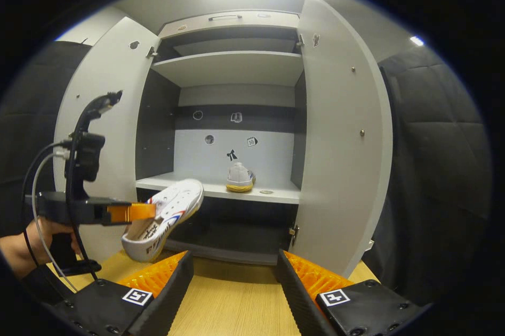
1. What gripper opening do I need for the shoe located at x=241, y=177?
6.9 centimeters
